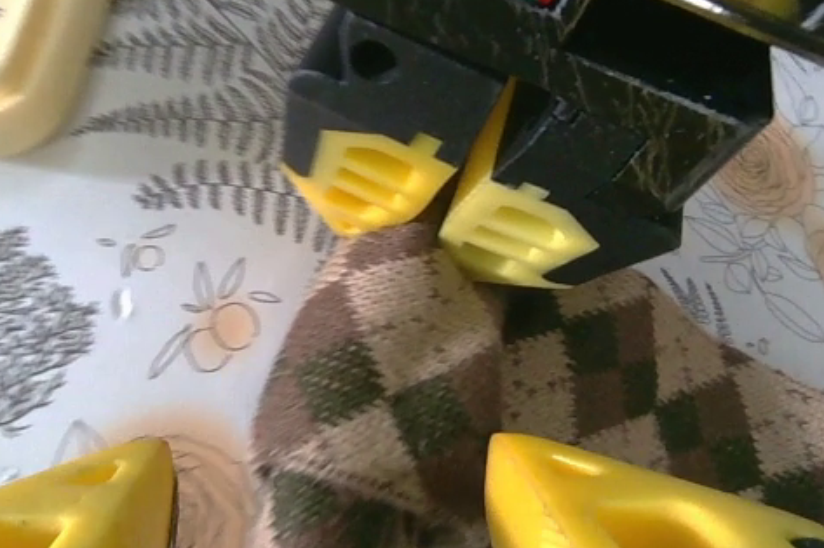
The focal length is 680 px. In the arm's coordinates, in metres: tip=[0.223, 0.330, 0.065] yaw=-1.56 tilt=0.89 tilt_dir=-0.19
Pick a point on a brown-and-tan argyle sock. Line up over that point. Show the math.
Brown-and-tan argyle sock: at (398, 371)
Spot straight below the gripper: (309, 478)
Gap right in the picture ≈ 0.015 m
Gap up in the picture ≈ 0.017 m
Picture right, in the arm's axes = (cos(yaw), sin(yaw)) = (cos(-1.56), sin(-1.56)) = (0.011, -1.000)
Picture up, in the arm's axes = (-sin(yaw), cos(yaw)) = (1.000, 0.011)
Move = gap right · picture right + gap up · picture up = 0.015 · (0.011, -1.000) + 0.017 · (1.000, 0.011) = (0.017, -0.015) m
Target = tip + move = (0.223, 0.330) + (0.017, -0.015) = (0.240, 0.315) m
Length of the move = √(0.017² + (-0.015)²) = 0.023 m
Lined up to begin with (within 0.02 m)? 0.023 ≥ 0.02, so no
